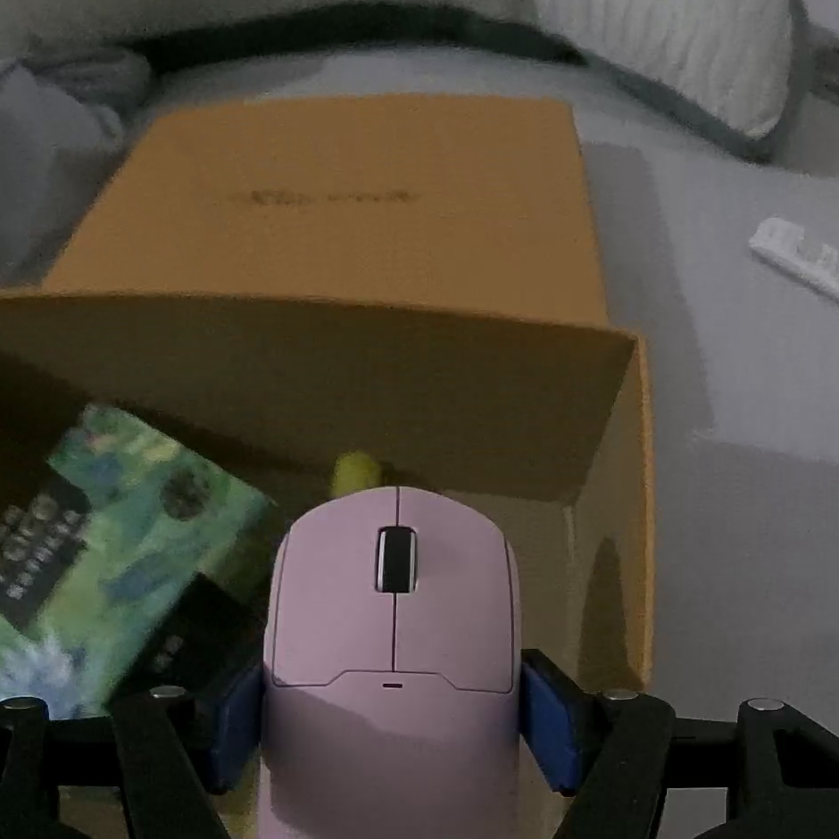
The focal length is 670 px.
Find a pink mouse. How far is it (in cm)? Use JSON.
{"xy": [391, 636], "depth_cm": 11.7}
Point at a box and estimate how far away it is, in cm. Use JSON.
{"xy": [436, 201], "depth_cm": 31.5}
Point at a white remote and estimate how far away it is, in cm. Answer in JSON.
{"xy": [778, 241], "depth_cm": 34.4}
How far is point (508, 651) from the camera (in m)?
0.12
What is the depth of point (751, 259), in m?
0.35
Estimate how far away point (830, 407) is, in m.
0.29
